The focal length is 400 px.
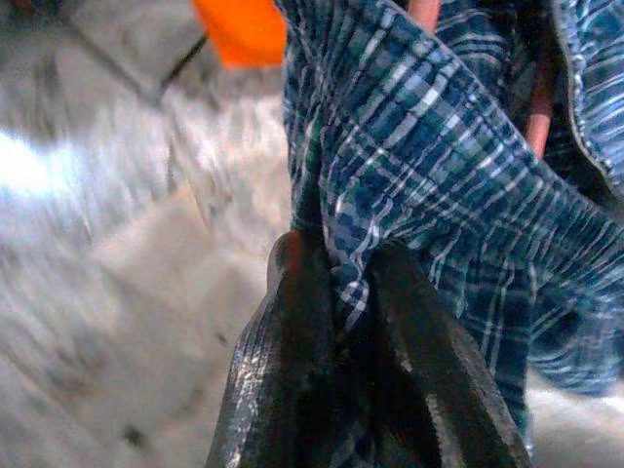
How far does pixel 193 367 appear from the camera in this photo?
0.826 meters

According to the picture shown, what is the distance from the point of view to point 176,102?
109.3 centimetres

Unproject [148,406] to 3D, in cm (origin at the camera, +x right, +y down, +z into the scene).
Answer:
(-35.0, 36.5, 83.0)

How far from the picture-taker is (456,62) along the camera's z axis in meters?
0.075

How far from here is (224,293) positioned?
85.0cm

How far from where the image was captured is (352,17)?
0.068 meters

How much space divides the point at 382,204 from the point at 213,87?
1.103 meters

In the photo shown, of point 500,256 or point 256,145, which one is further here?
point 256,145

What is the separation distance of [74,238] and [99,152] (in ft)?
0.855

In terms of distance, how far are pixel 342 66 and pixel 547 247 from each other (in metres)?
0.082

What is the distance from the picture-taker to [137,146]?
1.080m

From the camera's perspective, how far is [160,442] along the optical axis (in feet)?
2.641

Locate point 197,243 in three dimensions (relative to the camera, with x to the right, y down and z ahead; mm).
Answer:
(-270, 23, 909)

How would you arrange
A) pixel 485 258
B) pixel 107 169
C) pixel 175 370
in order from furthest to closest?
pixel 107 169
pixel 175 370
pixel 485 258

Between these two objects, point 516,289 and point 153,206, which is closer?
point 516,289

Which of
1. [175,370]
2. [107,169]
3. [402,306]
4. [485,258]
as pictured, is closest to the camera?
[402,306]

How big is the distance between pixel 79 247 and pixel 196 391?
1.673 ft

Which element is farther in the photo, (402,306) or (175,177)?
(175,177)

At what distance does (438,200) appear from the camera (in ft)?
0.288

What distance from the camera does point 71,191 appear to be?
1.104m

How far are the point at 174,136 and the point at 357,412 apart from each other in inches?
42.93

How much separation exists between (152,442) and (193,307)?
0.282 metres

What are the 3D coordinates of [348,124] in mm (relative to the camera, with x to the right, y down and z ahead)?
(6, -20, 74)
